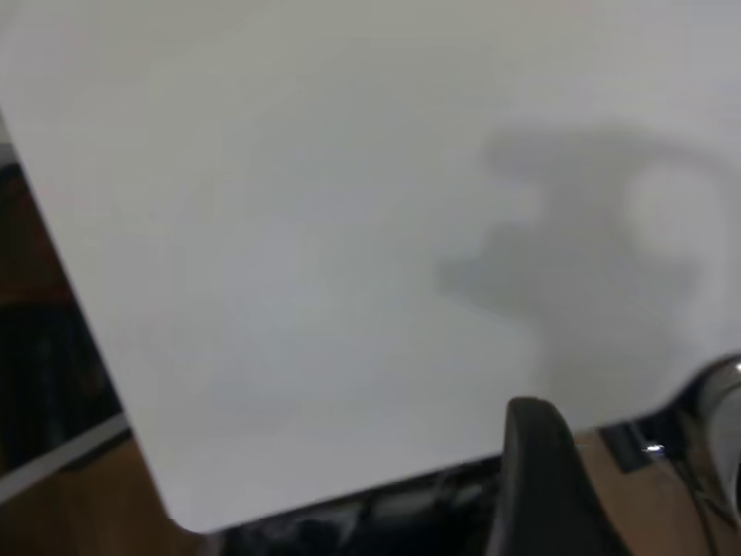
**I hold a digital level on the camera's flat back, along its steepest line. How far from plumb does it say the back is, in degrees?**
70

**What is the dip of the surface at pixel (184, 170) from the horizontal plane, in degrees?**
0

